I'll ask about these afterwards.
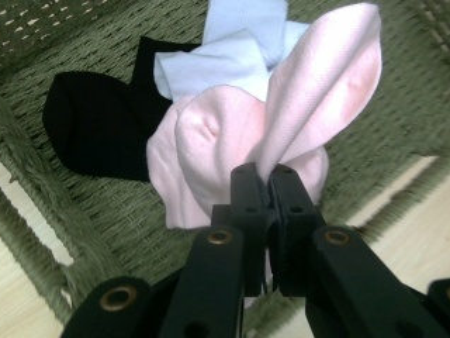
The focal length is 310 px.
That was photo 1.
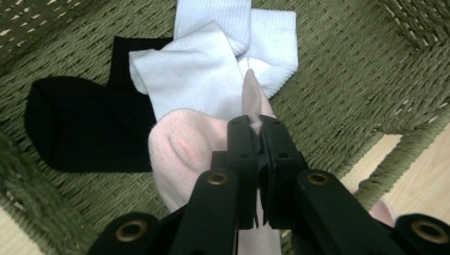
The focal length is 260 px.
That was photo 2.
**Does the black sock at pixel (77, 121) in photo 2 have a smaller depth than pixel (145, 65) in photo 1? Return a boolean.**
True

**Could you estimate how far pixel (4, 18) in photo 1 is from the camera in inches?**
8.5

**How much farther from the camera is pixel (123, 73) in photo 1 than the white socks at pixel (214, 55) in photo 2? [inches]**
1.6

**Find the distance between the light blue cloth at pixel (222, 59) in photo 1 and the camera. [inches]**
9.5

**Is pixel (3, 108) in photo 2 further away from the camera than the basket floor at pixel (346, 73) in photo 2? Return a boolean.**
False

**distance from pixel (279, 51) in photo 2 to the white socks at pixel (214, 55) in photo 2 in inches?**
2.9

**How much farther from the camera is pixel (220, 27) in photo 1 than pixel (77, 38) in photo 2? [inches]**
1.4

